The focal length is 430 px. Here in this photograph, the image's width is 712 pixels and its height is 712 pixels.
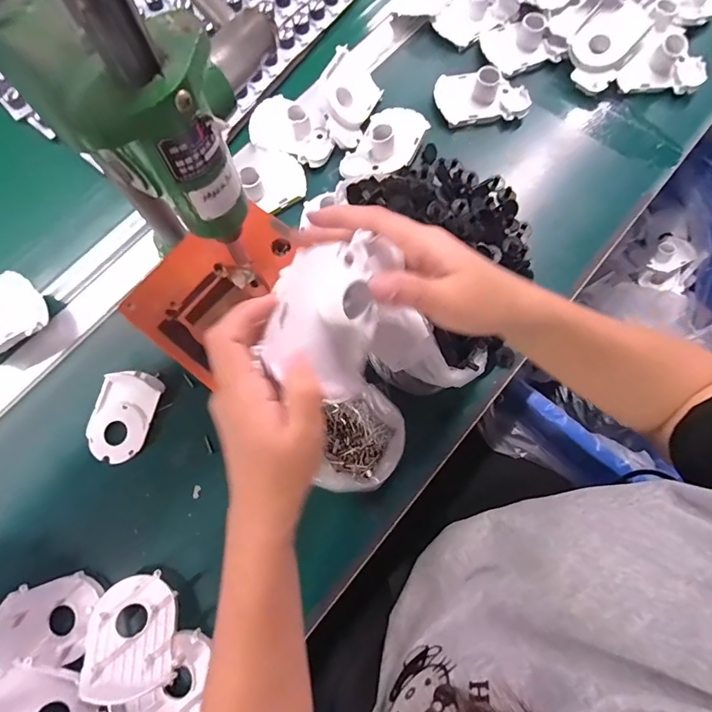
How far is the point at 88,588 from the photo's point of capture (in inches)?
14.18

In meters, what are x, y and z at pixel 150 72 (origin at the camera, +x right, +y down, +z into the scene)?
(-0.085, -0.118, 0.177)

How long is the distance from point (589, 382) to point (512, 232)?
0.619 feet

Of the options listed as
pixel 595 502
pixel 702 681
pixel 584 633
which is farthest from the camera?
pixel 595 502

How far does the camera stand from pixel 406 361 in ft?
1.13

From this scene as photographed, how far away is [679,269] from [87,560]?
0.96 metres

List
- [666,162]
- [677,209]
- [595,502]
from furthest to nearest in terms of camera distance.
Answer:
[677,209] → [666,162] → [595,502]

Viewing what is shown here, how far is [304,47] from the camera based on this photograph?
0.52 metres

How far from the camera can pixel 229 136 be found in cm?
48.8

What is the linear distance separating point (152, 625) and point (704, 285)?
93.7 cm

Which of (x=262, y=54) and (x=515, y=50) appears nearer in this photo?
(x=262, y=54)

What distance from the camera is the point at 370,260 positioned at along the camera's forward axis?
0.858 ft

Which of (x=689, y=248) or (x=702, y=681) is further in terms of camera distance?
(x=689, y=248)

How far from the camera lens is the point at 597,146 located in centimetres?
48.5

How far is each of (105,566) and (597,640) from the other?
377 millimetres

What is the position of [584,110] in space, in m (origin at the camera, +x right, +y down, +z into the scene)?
(0.261, -0.280, 0.487)

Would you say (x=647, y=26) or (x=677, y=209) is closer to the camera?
(x=647, y=26)

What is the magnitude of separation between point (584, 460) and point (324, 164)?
0.50m

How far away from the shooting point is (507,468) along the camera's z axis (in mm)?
556

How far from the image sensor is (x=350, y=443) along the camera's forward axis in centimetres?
38.8

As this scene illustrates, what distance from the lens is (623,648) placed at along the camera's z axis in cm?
21.7

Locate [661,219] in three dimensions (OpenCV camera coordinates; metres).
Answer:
(0.524, -0.234, 0.730)

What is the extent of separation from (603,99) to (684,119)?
0.09 meters
